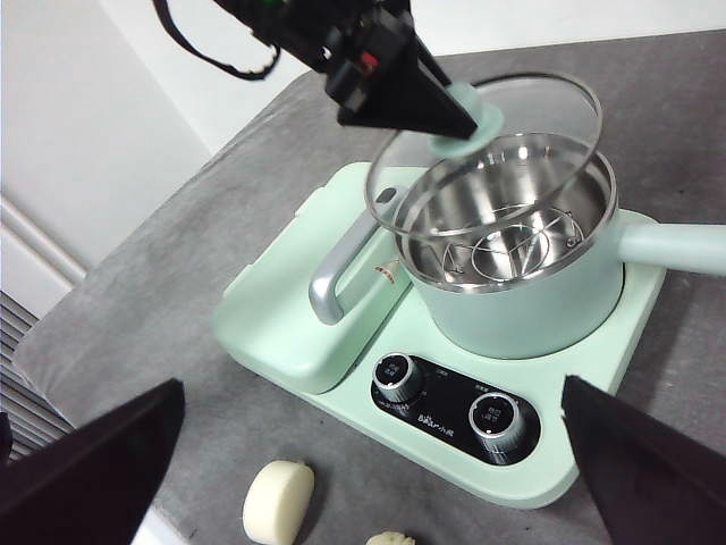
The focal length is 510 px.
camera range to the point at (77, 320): 77.5 centimetres.
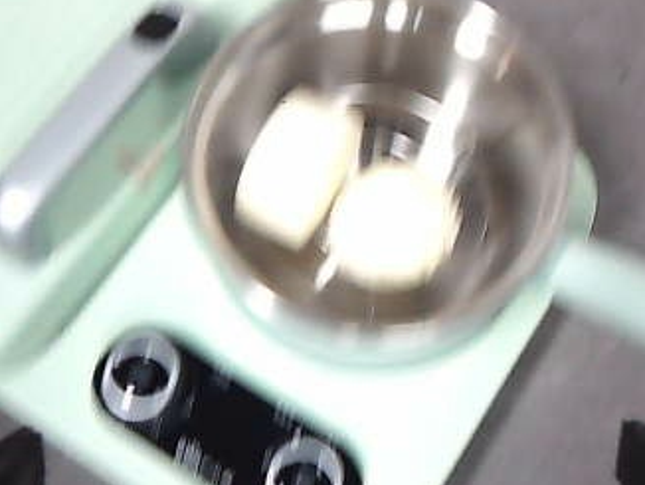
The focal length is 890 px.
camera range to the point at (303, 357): 40.1 centimetres.
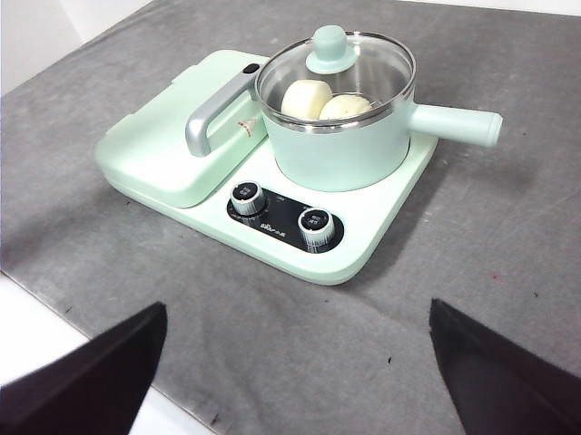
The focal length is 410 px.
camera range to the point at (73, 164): 62.5 centimetres.
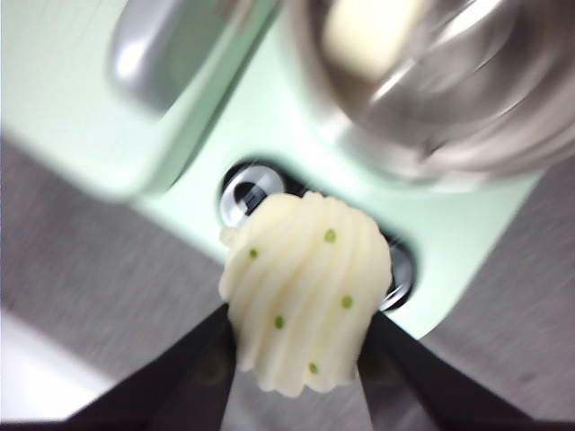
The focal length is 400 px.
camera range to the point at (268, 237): 10.6 centimetres.
